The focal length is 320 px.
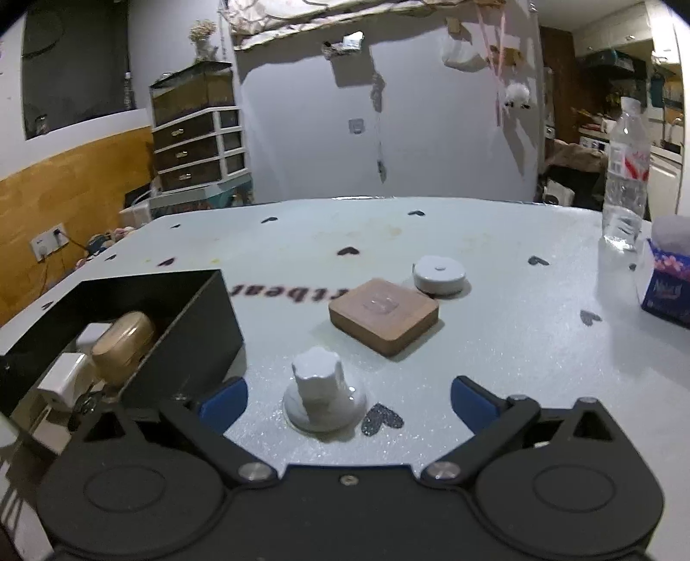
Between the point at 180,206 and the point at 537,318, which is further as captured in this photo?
the point at 180,206

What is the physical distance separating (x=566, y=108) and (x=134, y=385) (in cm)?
347.0

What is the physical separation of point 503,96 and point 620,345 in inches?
38.54

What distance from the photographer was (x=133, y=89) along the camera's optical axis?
3.397 ft

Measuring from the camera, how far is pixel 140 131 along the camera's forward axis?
3.619ft

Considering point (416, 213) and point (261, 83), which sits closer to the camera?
point (416, 213)

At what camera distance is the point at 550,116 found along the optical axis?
227.7cm

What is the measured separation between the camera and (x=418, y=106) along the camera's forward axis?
92.7 centimetres

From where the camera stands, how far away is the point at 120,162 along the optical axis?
1.032 m

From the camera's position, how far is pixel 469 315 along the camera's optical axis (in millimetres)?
257

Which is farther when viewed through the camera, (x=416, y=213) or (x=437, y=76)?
(x=437, y=76)

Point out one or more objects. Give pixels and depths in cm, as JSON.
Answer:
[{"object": "white knob", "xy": [321, 389], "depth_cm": 17.0}]

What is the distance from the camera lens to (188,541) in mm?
34

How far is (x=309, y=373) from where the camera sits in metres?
0.171

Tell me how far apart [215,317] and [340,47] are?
41.85 inches

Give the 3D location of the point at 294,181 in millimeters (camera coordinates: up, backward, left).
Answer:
(457, -1184, 228)

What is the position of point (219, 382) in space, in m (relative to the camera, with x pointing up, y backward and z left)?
(-0.060, -0.212, 0.096)

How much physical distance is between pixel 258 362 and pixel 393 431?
0.116 meters
